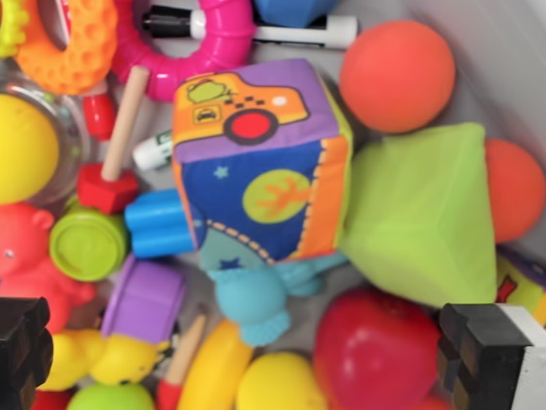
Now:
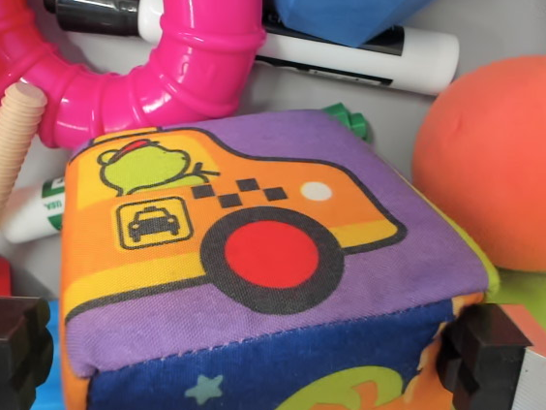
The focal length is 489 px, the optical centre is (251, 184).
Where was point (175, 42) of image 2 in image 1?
[213, 36]
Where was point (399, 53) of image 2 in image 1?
[325, 29]
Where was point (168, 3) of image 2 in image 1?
[209, 18]
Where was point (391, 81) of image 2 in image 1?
[324, 44]
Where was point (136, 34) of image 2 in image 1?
[189, 35]
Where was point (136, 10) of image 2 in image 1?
[189, 23]
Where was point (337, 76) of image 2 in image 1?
[296, 44]
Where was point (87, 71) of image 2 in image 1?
[168, 57]
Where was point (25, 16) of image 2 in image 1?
[136, 33]
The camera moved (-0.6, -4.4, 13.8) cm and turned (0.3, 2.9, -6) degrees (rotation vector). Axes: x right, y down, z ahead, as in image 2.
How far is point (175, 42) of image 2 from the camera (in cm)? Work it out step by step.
Same point in image 1: (213, 36)
Lens distortion: small
Without the rotation = (213, 36) rotated by (-0.3, -2.9, 6) degrees = (204, 34)
Parallax in x = 204 - 175 = 29 px
Pixels from centre = 204 - 251 = -47 px
Depth = (focal length * move right - pixels from centre * move ahead) / parallax = (489 * (-0.6) - (-47) * 13.8) / 29 = (-293.4 - (-648.6)) / 29 = 355.2 / 29 = 12.2 cm
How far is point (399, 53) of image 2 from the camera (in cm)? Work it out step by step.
Same point in image 1: (325, 29)
Lens distortion: small
Without the rotation = (325, 29) rotated by (-0.3, -2.9, 6) degrees = (315, 40)
Parallax in x = 315 - 399 = -84 px
Pixels from centre = 315 - 251 = 64 px
Depth = (focal length * move right - pixels from centre * move ahead) / parallax = (489 * (-0.6) - 64 * 13.8) / (-84) = (-293.4 - 883.2) / (-84) = -1176.6 / (-84) = 14.0 cm
